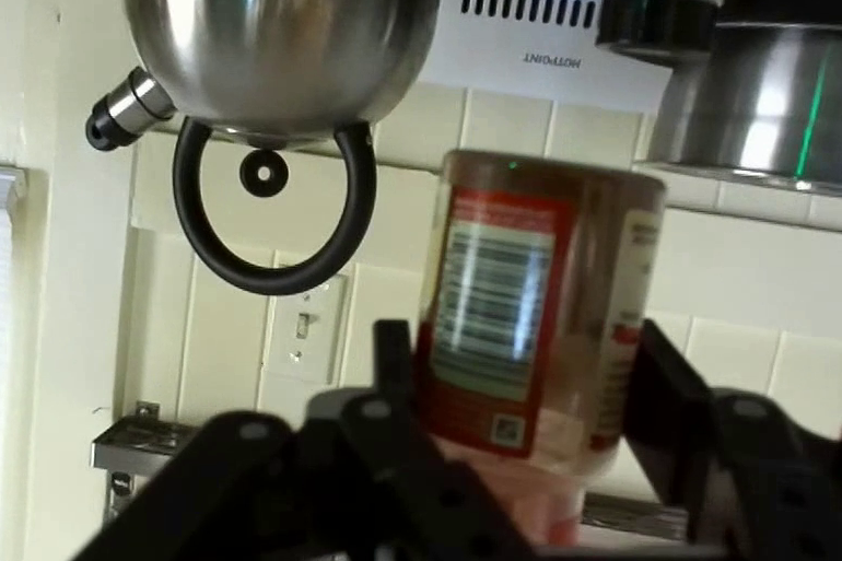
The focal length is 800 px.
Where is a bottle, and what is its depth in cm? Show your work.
Position in the image: (499, 308)
Edge pixels: (499, 470), (559, 161)
Size in the image = sqrt((559 - 499)^2 + (470 - 161)^2) = 315 px
Real size ≈ 5.5 cm
Depth = focal length * real size / size in the image = 800 * 5.5 / 315 = 14.0 cm
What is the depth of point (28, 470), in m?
0.87
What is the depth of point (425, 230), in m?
0.79
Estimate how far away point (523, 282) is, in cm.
13.8
